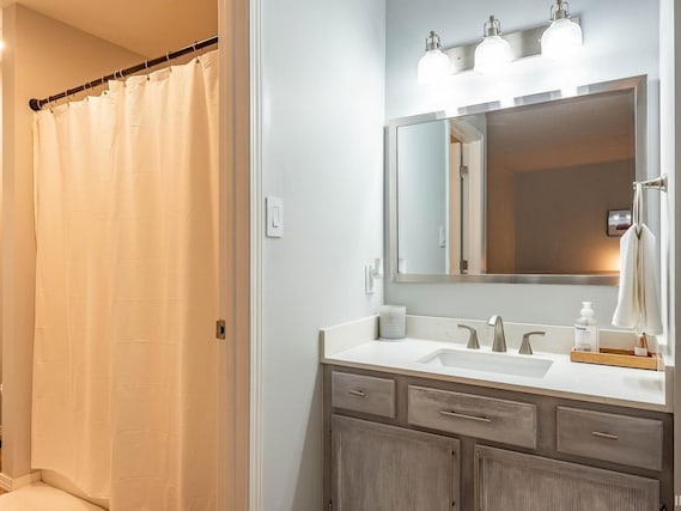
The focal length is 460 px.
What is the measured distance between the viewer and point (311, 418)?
169 cm

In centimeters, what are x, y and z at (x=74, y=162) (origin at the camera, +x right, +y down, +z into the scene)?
(-128, -45, 218)

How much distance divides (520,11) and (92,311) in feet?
7.58

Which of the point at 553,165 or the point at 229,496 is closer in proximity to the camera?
the point at 229,496

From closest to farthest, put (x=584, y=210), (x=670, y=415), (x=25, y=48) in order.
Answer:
(x=670, y=415) → (x=584, y=210) → (x=25, y=48)

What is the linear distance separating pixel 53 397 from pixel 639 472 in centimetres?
245

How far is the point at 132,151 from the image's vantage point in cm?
195

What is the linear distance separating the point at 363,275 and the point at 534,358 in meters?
0.76

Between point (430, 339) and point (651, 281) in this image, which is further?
point (430, 339)

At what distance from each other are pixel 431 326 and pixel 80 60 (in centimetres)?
241

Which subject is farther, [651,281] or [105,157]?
[105,157]

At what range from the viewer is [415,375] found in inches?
61.8

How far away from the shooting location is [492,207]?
6.60ft

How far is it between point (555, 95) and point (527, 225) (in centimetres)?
54

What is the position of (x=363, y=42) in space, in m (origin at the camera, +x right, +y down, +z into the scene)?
(0.10, -0.96, 2.06)

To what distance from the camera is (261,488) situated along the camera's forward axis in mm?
1448

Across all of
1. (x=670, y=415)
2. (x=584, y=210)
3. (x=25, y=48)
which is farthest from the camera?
(x=25, y=48)

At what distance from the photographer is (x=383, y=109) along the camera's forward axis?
2.26 metres

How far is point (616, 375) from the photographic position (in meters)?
1.54

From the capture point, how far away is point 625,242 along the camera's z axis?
150 cm

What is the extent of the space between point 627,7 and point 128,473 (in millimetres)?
2731

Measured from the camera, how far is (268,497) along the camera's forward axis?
1.48 metres

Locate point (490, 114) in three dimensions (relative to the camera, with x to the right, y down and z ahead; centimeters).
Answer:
(65, -62, 202)
